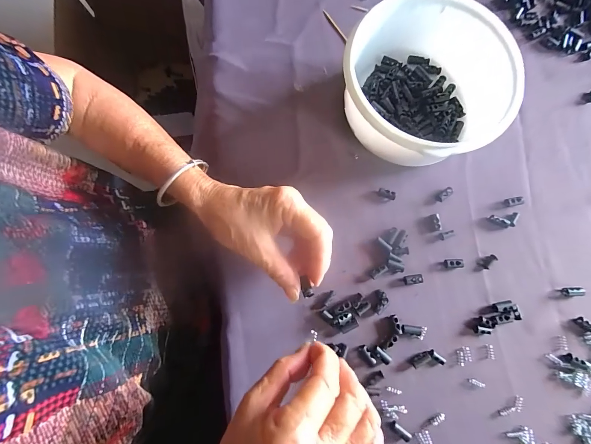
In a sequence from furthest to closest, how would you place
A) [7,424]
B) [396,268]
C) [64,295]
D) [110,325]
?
[396,268], [110,325], [64,295], [7,424]

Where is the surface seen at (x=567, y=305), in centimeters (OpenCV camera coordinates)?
(28.0, 8.5, 29.4)

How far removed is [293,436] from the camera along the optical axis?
0.165m

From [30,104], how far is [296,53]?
0.258 m

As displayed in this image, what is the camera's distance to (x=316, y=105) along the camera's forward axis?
333 millimetres

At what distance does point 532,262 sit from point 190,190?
0.351 m

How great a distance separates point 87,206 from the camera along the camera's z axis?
11.30 inches

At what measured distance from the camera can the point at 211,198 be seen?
0.244m

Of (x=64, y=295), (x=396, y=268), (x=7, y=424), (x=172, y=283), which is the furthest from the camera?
(x=172, y=283)

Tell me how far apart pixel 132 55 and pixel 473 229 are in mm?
913

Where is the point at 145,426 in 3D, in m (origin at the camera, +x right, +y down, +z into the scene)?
(-0.186, 0.255, 0.380)

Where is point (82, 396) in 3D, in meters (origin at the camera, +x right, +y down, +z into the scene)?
(-0.156, 0.128, 0.226)

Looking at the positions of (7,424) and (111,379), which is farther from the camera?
(111,379)

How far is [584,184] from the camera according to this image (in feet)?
1.043

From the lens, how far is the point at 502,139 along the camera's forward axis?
31.1cm

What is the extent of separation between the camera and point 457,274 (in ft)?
0.991

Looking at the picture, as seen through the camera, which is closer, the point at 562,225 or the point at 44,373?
the point at 44,373

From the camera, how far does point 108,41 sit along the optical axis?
2.484 feet

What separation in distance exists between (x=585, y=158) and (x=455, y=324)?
0.809ft

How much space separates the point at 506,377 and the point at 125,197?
0.457 m

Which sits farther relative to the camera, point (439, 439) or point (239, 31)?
point (239, 31)

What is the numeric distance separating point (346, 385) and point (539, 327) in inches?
9.22

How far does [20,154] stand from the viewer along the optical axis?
0.235 m
